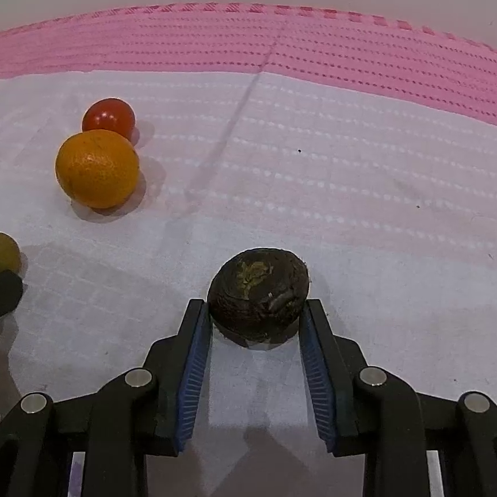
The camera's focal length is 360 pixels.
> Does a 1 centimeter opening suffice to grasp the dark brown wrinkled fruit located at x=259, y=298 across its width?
No
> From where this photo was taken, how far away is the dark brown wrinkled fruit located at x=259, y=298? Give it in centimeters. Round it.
Approximately 11 centimeters
